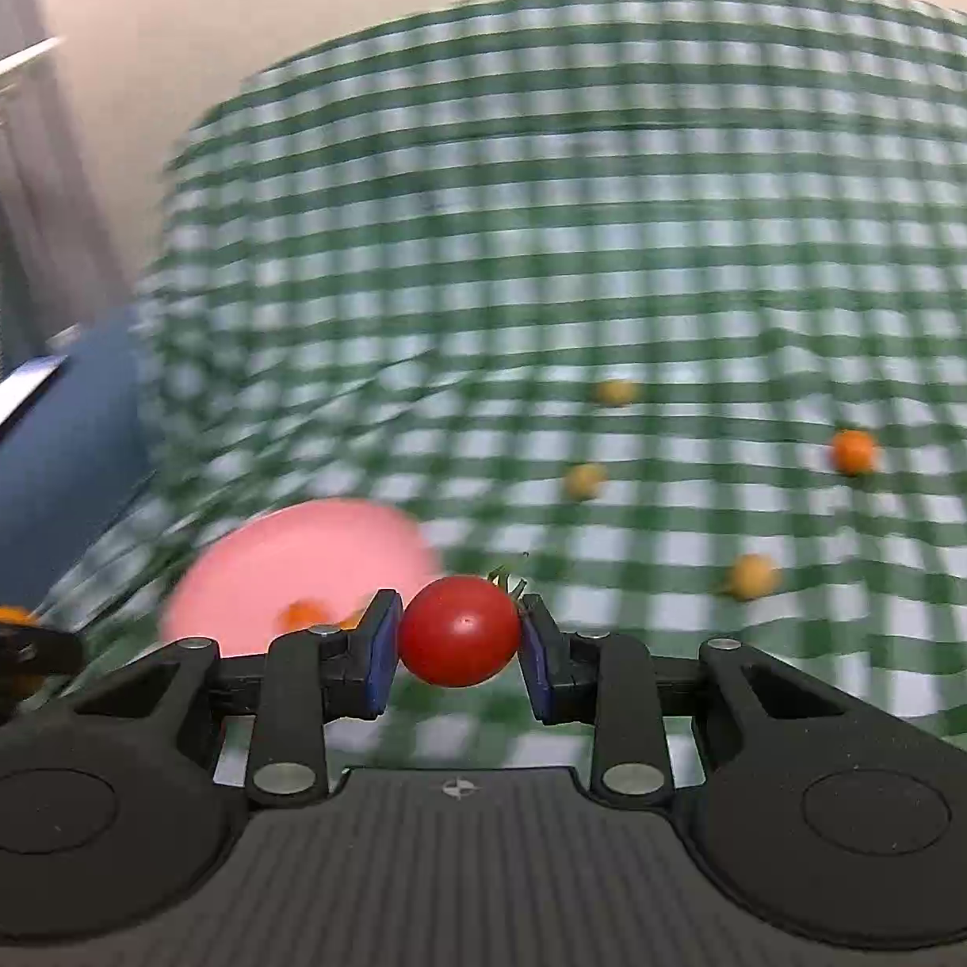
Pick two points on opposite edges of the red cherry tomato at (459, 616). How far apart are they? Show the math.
Actual span ~ 2.4 cm
Edges: (459, 575), (459, 687)
Span in pixels = 687 - 575 = 112 px
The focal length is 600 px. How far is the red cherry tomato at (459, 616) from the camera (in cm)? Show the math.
Distance from the camera = focal length * actual span / span in pixels = 600 * 2.4 / 112 = 12.9 cm
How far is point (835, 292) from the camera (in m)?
0.518
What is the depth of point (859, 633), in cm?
28.2
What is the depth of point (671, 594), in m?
0.363
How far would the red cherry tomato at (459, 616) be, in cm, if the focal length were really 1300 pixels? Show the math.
Distance from the camera = focal length * actual span / span in pixels = 1300 * 2.4 / 112 = 27.9 cm
